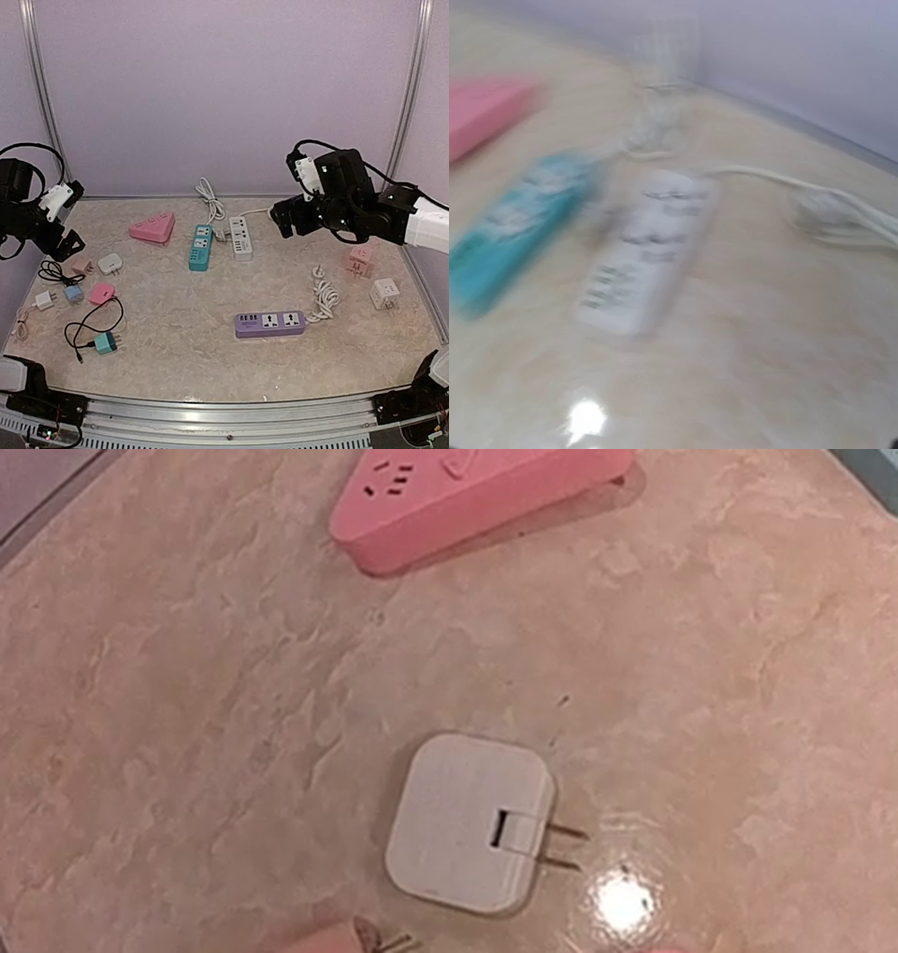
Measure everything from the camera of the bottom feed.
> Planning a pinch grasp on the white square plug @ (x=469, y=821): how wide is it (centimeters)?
My estimate is 5.9 cm.
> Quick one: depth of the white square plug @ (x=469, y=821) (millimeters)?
Roughly 322 mm from the viewpoint.
